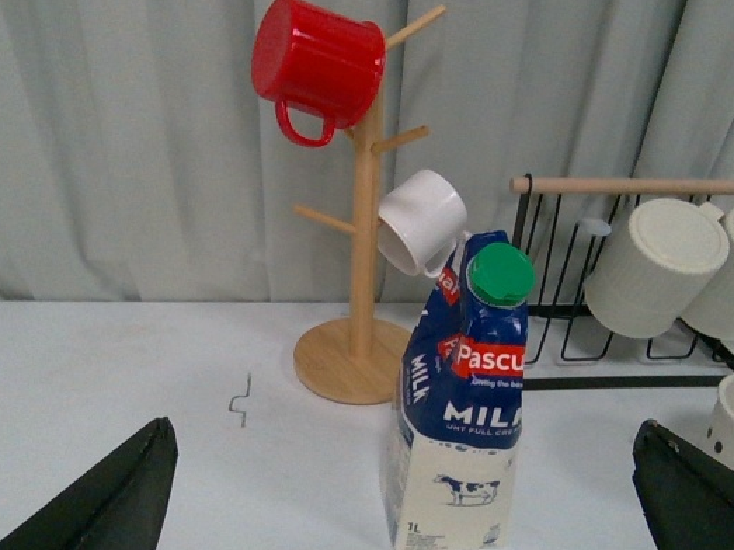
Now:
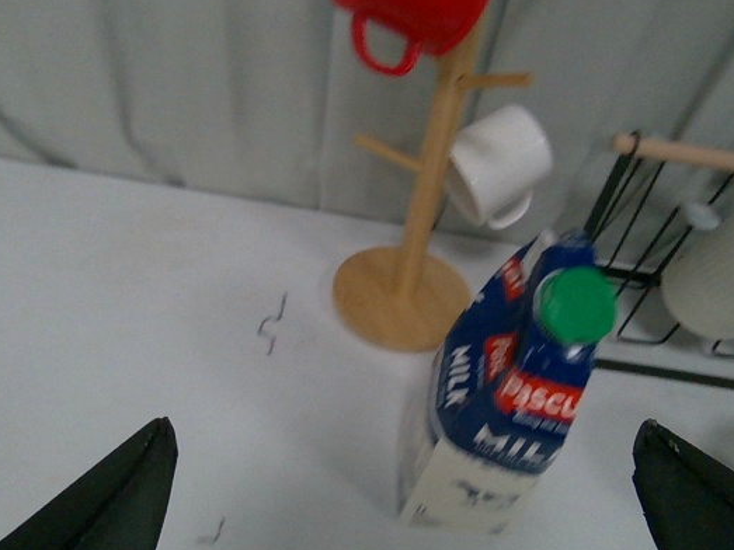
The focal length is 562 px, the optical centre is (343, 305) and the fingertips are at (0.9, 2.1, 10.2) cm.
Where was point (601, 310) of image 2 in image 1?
[524, 276]
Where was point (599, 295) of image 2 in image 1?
[519, 263]
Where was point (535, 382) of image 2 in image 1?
[482, 347]
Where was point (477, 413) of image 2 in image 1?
[441, 392]
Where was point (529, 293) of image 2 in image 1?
[463, 282]
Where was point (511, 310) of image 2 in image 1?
[453, 312]
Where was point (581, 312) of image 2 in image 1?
[506, 276]
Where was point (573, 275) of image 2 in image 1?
[492, 249]
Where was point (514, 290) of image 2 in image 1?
[453, 295]
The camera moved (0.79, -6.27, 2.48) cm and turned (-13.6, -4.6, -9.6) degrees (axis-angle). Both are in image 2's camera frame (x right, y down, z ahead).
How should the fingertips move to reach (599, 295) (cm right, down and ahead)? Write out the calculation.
Same point in image 1: (519, 263)
Lens distortion: small
Corrected for the turn = (519, 263) rotated by (13.6, 4.6, 9.6) degrees = (595, 158)
Shift in y = 158 - 295 = -137 px
Pixels from centre = 158 - 305 = -147 px
Depth = (focal length * move down - pixels from centre * move ahead) / shift = (562 * (-6.27) - (-147) * 2.48) / (-137) = (-3523.74 - (-364.56)) / (-137) = -3159.18 / (-137) = 23.1 cm
Right of the camera = (x - centre x) * depth / focal length = (599 - 343) * 23.1 / 562 = 10.5 cm
Down from the camera = (y - centre y) * depth / focal length = (295 - 305) * 23.1 / 562 = -0.4 cm
From the fingertips = (right, down, depth) - fingertips = (10.5, -0.4, 23.1) - (0.9, 2.1, 10.2) = (9.6, -2.5, 12.9) cm
Would the fingertips close on that exact spot? no
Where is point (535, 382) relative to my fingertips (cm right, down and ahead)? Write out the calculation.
Same point in image 1: (482, 347)
Lens distortion: small
Corrected for the turn = (482, 347) rotated by (13.6, 4.6, 9.6) degrees = (534, 240)
Shift in y = 240 - 382 = -142 px
Pixels from centre = 240 - 305 = -65 px
Depth = (focal length * move down - pixels from centre * move ahead) / shift = (562 * (-6.27) - (-65) * 2.48) / (-142) = (-3523.74 - (-161.2)) / (-142) = -3362.54 / (-142) = 23.7 cm
Right of the camera = (x - centre x) * depth / focal length = (535 - 343) * 23.7 / 562 = 8.1 cm
Down from the camera = (y - centre y) * depth / focal length = (382 - 305) * 23.7 / 562 = 3.2 cm
From the fingertips = (right, down, depth) - fingertips = (8.1, 3.2, 23.7) - (0.9, 2.1, 10.2) = (7.2, 1.1, 13.5) cm
Would the fingertips close on that exact spot? no
